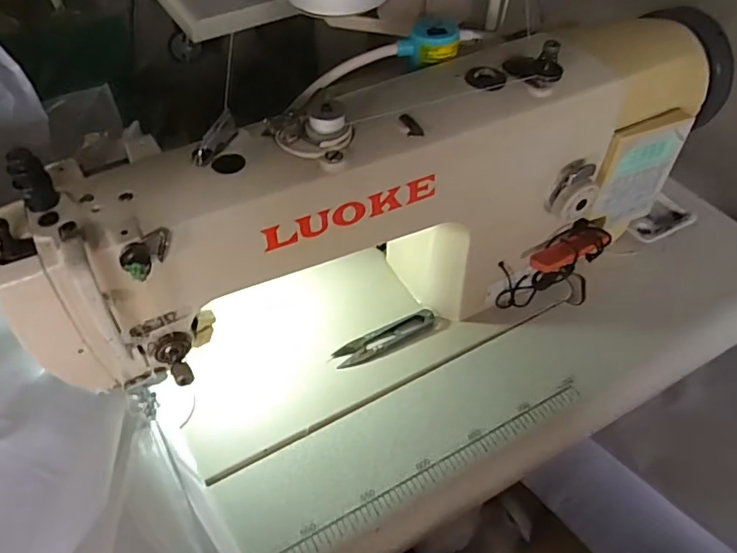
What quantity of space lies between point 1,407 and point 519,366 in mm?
425

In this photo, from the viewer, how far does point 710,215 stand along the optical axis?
0.649 metres

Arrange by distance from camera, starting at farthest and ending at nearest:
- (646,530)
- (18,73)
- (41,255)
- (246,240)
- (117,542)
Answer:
(18,73) > (646,530) > (117,542) > (246,240) > (41,255)

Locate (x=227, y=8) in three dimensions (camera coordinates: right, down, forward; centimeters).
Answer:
(-25.6, -48.7, 101.7)

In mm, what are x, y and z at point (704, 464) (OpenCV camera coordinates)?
(319, 179, 551)

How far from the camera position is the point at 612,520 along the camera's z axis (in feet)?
2.185

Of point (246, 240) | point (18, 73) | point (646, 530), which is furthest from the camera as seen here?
point (18, 73)

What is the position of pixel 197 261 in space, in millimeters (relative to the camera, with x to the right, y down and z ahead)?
(-105, -9, 346)

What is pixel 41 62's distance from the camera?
239.4 cm

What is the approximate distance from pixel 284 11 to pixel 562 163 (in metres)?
0.778

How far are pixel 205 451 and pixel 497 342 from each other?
0.276m

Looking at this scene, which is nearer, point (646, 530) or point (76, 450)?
point (76, 450)

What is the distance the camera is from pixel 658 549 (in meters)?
0.623

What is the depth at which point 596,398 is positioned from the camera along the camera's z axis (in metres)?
0.498

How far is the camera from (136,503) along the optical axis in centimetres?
41.2

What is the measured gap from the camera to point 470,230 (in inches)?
18.02

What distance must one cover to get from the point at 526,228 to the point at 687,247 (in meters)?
0.231

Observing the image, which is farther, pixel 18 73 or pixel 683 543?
pixel 18 73

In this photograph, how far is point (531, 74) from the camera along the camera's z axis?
40.4 cm

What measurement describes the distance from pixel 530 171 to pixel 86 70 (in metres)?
2.465

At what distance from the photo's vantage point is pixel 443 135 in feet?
1.257

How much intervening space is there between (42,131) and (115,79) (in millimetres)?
1222

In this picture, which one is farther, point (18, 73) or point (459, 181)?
point (18, 73)
